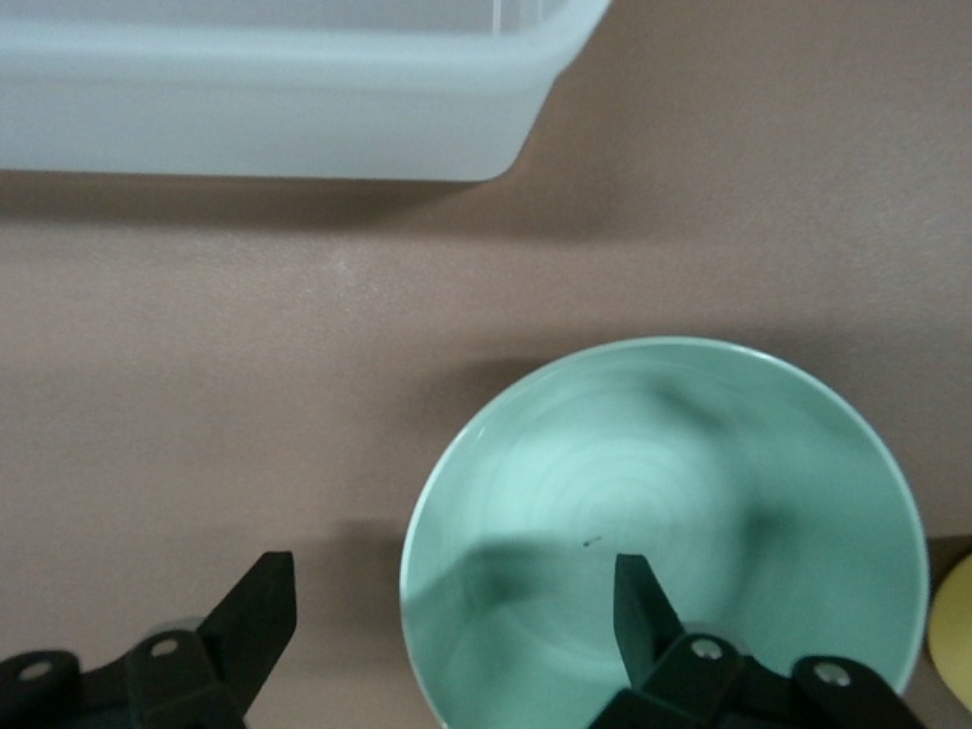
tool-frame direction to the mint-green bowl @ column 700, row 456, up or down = Up
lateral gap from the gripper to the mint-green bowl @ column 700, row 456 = Right by 73 millimeters
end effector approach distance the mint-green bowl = 14 millimeters
